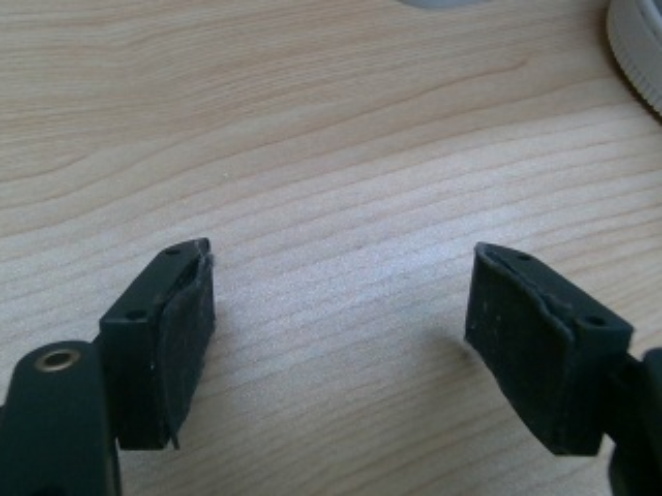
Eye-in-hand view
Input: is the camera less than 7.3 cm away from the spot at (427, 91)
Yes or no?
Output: No.
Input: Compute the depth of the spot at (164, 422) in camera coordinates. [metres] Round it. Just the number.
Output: 0.07
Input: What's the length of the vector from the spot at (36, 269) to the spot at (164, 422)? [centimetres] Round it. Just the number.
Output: 7
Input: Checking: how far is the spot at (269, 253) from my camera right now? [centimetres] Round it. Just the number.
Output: 12
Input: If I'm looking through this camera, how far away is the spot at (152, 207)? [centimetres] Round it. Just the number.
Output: 12
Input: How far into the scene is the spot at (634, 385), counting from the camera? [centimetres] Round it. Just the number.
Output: 7
